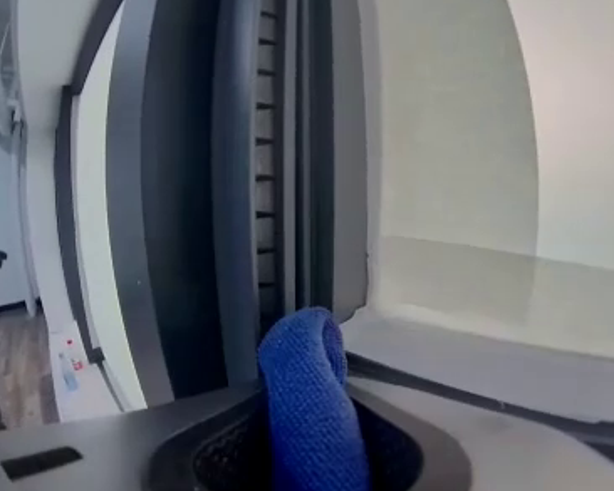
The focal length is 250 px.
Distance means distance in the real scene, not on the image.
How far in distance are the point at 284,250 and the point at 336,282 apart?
0.030m

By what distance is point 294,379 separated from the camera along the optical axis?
73 mm

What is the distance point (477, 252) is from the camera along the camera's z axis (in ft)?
0.381

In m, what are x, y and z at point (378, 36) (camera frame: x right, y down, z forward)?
(0.043, -0.129, 0.127)

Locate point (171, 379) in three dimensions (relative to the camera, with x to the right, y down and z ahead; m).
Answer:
(-0.064, 0.063, 0.103)

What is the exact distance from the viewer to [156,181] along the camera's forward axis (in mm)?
93

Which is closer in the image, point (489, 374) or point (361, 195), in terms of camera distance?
point (489, 374)

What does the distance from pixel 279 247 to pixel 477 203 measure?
0.101 metres

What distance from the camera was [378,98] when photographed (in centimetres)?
13.4

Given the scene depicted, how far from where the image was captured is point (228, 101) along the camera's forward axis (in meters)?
0.093

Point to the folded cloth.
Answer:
[312,441]

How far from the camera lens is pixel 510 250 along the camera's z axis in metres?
0.106

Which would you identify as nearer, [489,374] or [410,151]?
[489,374]

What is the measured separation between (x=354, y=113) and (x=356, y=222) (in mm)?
55

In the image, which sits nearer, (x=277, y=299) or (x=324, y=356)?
(x=324, y=356)

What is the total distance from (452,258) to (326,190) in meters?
0.078

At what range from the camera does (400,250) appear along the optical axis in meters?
0.141

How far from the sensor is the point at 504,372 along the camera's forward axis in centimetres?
8.7
